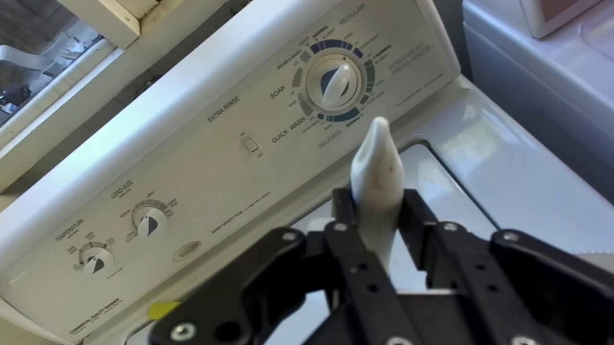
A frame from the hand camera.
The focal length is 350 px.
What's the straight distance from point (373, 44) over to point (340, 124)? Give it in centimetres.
approximately 9.5 cm
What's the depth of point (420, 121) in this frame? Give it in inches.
approximately 17.2 in
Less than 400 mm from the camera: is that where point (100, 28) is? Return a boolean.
false
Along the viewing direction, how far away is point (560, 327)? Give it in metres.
approximately 0.104 m
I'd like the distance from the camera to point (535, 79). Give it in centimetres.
approximately 44.0 cm
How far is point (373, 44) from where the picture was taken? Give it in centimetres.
approximately 38.6 cm
